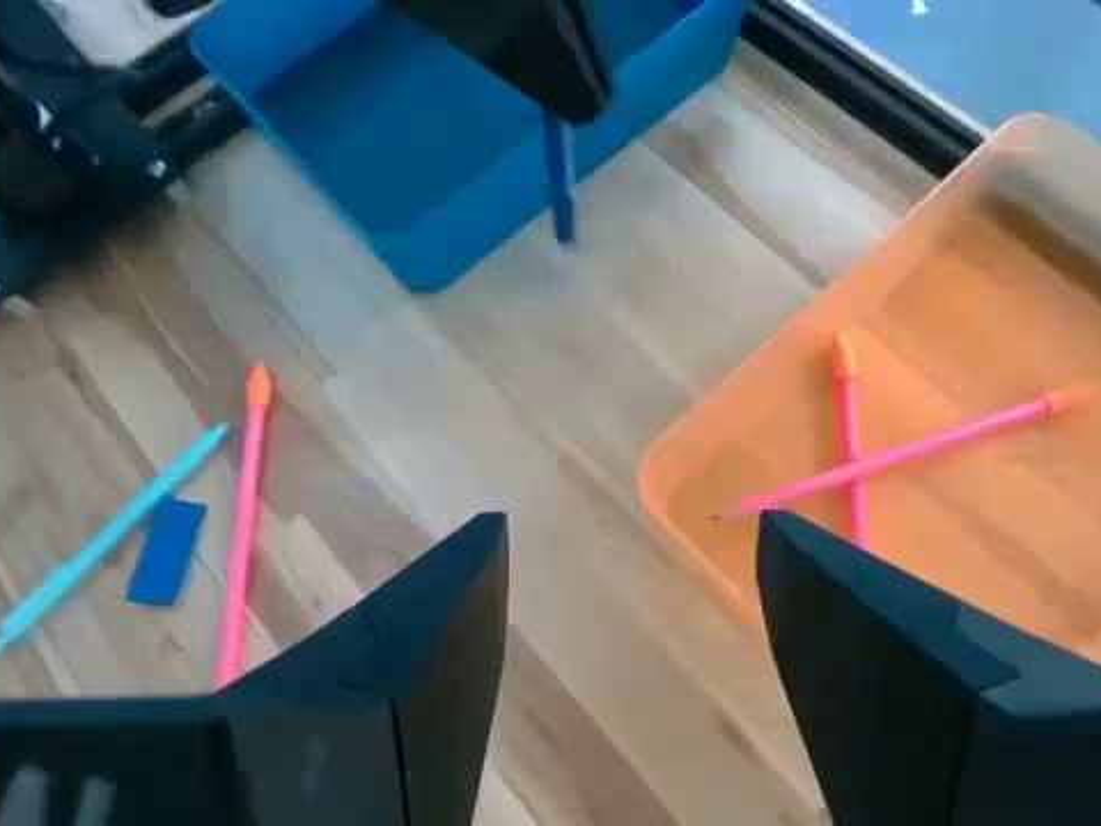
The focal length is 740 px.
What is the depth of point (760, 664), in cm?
32.1
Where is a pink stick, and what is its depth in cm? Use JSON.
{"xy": [246, 517], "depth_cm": 35.7}
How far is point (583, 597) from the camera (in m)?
0.337
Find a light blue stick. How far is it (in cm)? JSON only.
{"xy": [113, 540], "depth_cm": 35.8}
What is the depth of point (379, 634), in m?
0.068
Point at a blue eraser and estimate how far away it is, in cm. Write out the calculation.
Pixel: (168, 551)
Edge pixels: (150, 605), (183, 499)
Size in the image = sqrt((183 - 150)^2 + (605 - 499)^2) = 111 px
True size ≈ 5.1 cm
Depth = focal length * true size / size in the image = 740 * 5.1 / 111 = 34.0 cm
